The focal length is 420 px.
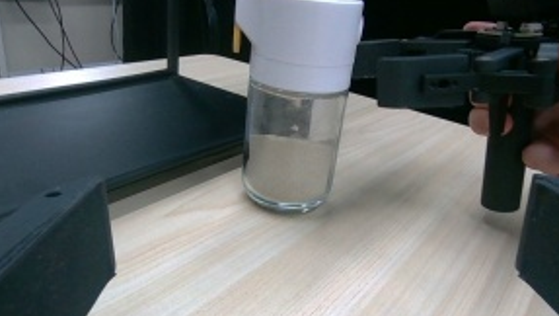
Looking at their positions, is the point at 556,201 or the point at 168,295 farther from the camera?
the point at 168,295

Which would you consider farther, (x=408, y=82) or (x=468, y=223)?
(x=468, y=223)

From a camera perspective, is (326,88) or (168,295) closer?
(168,295)

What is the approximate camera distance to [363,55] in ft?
0.934

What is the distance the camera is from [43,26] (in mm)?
1510

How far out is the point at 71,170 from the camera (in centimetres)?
27.0

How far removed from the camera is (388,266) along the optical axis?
221 mm

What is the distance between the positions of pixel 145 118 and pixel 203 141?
7.0cm

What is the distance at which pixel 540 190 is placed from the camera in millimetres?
89

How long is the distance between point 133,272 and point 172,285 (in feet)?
0.068

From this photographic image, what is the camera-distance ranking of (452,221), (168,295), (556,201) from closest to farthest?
(556,201)
(168,295)
(452,221)

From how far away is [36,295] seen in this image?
0.067 meters

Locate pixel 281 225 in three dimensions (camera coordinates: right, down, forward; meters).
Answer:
(0.001, 0.039, 0.244)

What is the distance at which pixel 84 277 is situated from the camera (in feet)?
0.273

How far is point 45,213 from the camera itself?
0.246 ft

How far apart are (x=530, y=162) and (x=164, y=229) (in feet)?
0.720

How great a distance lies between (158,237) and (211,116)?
6.96 inches

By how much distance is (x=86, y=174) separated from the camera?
0.879 feet

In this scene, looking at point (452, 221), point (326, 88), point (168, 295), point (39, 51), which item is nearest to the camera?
point (168, 295)

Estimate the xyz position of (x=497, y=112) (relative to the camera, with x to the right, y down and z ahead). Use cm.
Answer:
(12.1, -2.6, 23.4)

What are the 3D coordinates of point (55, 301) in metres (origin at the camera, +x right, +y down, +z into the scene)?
(-0.039, 0.025, 0.073)

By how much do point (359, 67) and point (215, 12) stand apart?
1243 mm
